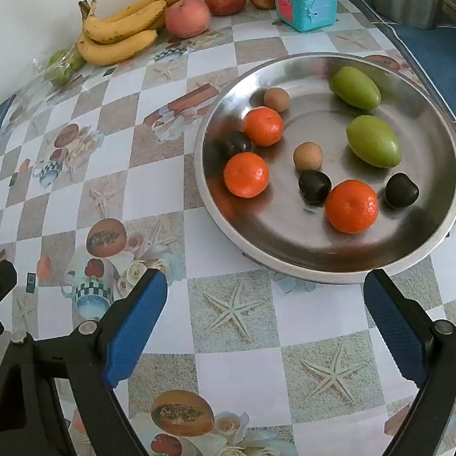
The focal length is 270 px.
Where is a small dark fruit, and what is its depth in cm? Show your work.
Position in the image: (314, 184)
Endpoints: (315, 170), (315, 204)
Apparent size = 204 - 170 = 34 px
Physical size ≈ 2.7 cm
Distance = focal length · physical size / apparent size = 270 · 2.7 / 34 = 21.4 cm
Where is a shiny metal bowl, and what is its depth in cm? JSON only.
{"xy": [287, 234], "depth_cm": 21.2}
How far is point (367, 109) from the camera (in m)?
0.24
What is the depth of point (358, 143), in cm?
21.3
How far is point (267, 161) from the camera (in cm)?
24.5
